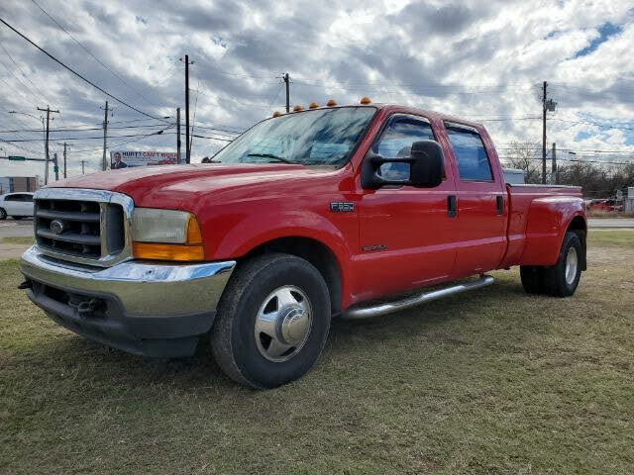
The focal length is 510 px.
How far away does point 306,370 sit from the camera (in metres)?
3.11

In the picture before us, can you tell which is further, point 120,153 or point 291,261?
point 120,153

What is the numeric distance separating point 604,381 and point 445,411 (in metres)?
1.18

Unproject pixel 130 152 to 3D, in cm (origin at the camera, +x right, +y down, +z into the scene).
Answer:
(-1986, -901, 5381)

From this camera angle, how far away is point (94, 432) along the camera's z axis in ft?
8.00

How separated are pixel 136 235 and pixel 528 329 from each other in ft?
10.9

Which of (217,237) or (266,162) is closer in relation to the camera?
(217,237)

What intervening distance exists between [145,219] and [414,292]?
3.65 meters

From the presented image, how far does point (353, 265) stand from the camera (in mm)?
3355

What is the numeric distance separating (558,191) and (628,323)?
1.74 meters

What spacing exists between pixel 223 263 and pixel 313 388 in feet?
3.11

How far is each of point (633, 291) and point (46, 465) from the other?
20.1 ft

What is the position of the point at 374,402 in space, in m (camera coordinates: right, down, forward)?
(0.32, 0.91, 2.79)

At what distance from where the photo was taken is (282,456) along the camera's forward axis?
88.4 inches

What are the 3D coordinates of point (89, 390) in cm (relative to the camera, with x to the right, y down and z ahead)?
(-131, 88, 292)

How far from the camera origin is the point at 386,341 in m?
3.89

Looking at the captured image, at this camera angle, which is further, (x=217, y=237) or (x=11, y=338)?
(x=11, y=338)

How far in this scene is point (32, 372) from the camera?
3178 mm

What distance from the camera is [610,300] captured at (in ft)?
17.8

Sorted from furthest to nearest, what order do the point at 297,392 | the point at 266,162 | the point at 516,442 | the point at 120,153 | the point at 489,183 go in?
the point at 120,153 > the point at 489,183 > the point at 266,162 > the point at 297,392 > the point at 516,442

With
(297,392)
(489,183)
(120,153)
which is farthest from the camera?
(120,153)

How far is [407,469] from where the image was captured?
7.05 ft

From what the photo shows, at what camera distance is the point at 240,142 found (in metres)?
4.39
